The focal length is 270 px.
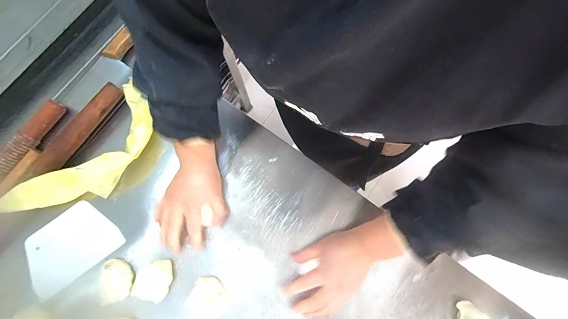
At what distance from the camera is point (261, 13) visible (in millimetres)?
188

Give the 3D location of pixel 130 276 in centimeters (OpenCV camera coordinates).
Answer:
(-24.4, 18.6, 43.4)

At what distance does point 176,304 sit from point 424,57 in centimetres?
46.9

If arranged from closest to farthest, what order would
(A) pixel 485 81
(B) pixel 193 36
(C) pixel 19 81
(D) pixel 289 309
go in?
(A) pixel 485 81 → (B) pixel 193 36 → (D) pixel 289 309 → (C) pixel 19 81

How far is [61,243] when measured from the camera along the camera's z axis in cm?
47.0

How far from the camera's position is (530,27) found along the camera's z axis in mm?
124

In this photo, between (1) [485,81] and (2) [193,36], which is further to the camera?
(2) [193,36]

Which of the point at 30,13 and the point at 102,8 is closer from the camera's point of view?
the point at 30,13

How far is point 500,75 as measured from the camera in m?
0.143

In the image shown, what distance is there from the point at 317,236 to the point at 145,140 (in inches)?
12.97

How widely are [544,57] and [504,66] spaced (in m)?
0.015

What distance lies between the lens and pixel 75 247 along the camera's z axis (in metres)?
0.478

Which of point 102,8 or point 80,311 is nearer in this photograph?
point 80,311

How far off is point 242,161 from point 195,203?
0.350ft

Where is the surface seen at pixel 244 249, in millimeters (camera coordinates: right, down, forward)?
(-65, 148, 446)

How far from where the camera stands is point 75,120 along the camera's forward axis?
1.519 ft

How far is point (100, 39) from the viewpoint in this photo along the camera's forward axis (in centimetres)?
51.5

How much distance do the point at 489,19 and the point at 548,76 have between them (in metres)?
0.039

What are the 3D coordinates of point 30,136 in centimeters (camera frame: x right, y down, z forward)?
(-43.4, -4.0, 46.7)

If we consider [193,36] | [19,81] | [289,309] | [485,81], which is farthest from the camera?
[19,81]

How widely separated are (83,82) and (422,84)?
0.585 m

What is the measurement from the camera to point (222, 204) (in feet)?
1.449

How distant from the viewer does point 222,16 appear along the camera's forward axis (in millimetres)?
206
